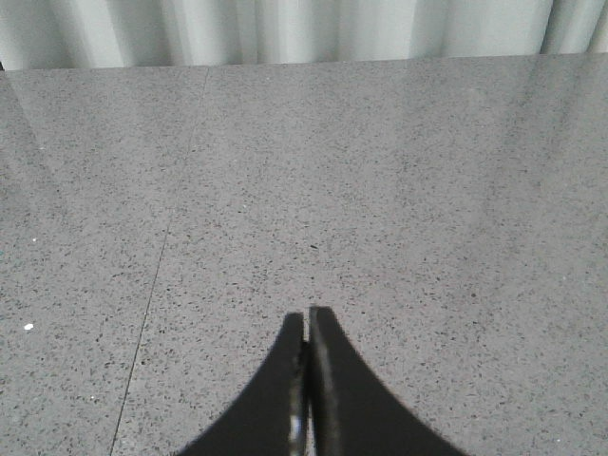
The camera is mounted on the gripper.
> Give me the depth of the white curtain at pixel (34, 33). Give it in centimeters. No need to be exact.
64 cm, roughly.
